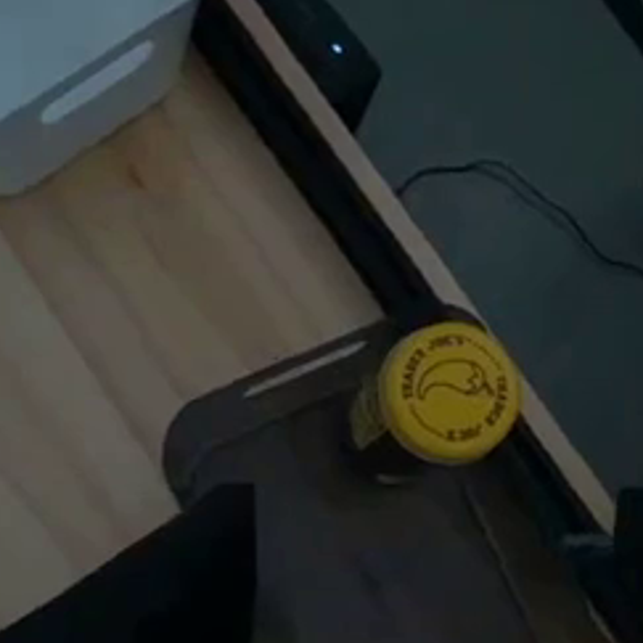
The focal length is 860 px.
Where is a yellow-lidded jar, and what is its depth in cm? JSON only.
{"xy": [432, 416], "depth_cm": 29.9}
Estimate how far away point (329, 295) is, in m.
0.419
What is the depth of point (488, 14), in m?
1.461
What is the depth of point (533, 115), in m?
1.437
